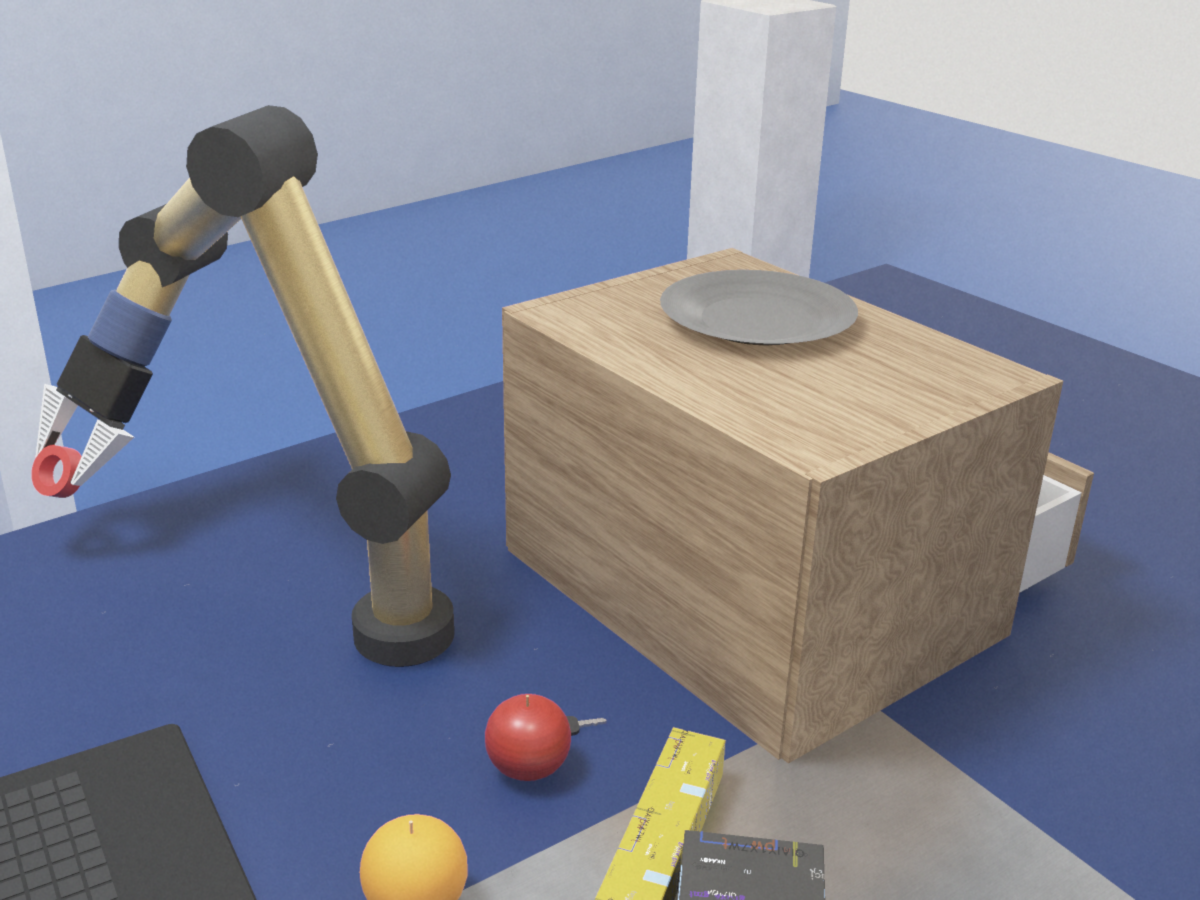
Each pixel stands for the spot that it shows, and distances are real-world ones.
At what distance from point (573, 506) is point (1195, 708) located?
0.592 m

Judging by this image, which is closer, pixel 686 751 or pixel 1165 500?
pixel 686 751

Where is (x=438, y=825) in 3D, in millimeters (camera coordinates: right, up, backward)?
(-115, -268, -920)

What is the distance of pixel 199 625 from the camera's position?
1.235m

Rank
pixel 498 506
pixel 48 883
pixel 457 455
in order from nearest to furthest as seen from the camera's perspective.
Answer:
pixel 48 883, pixel 498 506, pixel 457 455

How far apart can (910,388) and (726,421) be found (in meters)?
0.177

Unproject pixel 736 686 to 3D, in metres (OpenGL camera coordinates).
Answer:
(0.117, -0.202, -1.102)

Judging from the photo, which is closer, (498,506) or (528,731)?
(528,731)

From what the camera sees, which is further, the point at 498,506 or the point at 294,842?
the point at 498,506

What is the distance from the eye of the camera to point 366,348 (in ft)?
3.591

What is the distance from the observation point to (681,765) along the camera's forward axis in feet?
3.341

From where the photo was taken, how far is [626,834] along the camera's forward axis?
0.952 meters

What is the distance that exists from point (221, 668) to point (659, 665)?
401 millimetres

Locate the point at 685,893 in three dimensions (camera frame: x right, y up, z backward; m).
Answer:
(0.058, -0.301, -0.873)

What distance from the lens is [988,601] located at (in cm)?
119.0

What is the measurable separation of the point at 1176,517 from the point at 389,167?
346.5cm

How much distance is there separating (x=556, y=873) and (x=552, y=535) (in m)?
0.389

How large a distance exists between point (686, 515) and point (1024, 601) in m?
0.422

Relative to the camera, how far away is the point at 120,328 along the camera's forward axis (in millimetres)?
1258

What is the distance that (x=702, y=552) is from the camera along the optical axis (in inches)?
42.80

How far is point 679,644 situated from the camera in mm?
1153

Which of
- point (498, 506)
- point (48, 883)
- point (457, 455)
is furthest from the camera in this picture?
point (457, 455)

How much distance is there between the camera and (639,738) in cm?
110.5
